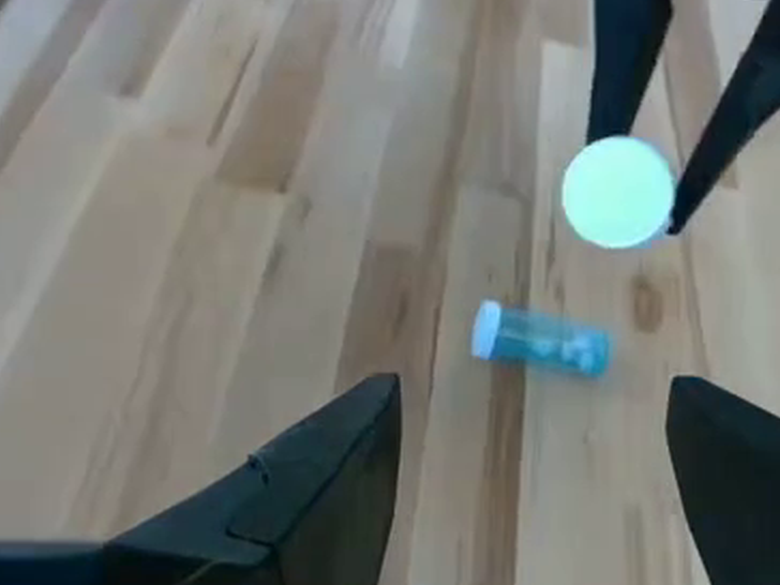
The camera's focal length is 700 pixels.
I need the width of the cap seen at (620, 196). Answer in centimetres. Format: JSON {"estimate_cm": 2.7}
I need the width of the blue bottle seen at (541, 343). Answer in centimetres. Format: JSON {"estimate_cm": 2.5}
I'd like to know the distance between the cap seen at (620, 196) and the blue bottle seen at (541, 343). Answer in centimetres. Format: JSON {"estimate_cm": 16.5}
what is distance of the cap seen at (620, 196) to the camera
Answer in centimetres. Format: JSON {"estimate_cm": 17.3}
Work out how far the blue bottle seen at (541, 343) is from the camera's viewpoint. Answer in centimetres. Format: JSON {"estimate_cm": 33.0}
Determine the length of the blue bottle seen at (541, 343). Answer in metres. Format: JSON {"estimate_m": 0.069}
